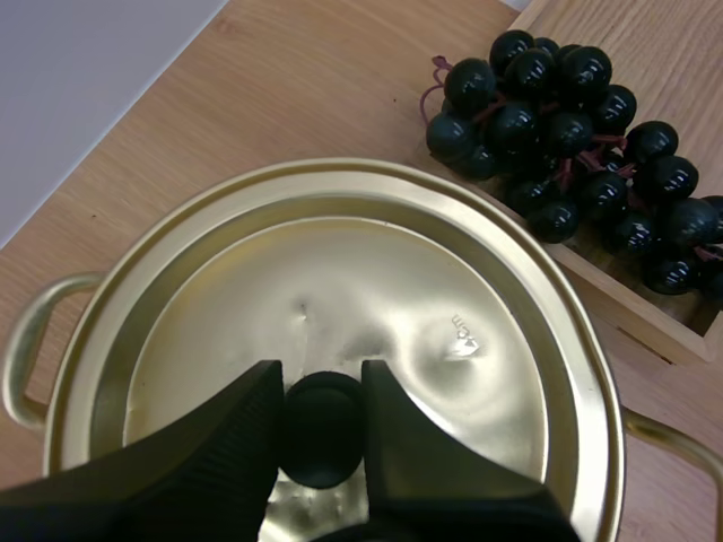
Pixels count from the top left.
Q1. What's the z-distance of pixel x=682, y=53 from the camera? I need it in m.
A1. 0.233 metres

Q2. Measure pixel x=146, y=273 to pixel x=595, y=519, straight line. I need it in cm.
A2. 15.3 centimetres

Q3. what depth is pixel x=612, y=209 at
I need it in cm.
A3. 17.9 centimetres

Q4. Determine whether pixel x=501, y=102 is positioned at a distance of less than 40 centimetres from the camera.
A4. yes

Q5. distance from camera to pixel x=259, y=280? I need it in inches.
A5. 5.7 inches

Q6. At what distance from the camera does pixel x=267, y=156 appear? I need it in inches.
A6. 9.3 inches

